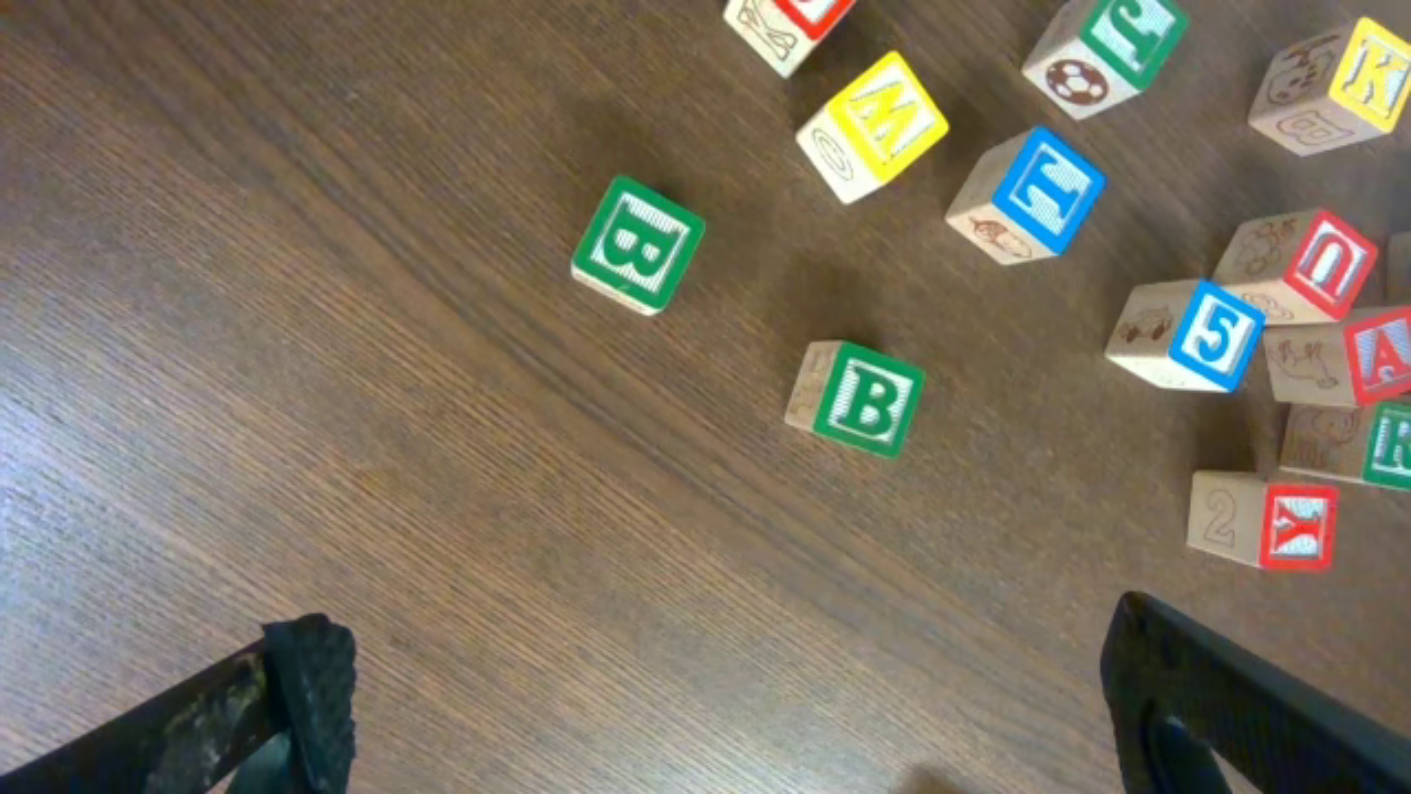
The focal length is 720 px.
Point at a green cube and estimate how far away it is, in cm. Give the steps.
Location: (854, 398)
Edges: (800, 377), (912, 416)
Size in the image = √((912 − 800)² + (416 − 377)²) = 119 px
Physical size ≈ 3.8 cm
Distance from the camera = focal length × physical size ÷ size in the image = 720 × 3.8 ÷ 119 = 23.0 cm
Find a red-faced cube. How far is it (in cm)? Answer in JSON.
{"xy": [1295, 263], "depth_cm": 24.3}
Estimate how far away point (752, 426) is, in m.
0.247
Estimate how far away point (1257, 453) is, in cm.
28.2
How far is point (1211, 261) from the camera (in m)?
0.273
